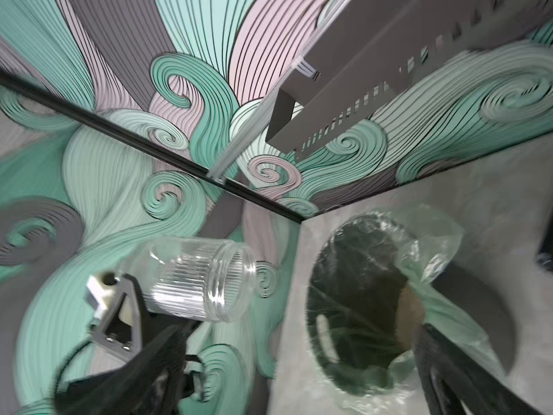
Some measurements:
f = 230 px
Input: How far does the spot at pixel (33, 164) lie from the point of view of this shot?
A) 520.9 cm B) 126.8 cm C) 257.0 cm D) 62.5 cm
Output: D) 62.5 cm
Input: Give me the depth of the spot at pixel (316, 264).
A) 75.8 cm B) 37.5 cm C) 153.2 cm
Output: B) 37.5 cm
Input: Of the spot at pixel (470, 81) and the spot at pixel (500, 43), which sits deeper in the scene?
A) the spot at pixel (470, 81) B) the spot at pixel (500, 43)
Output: A) the spot at pixel (470, 81)
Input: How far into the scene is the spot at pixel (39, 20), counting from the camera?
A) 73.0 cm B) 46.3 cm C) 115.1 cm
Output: B) 46.3 cm
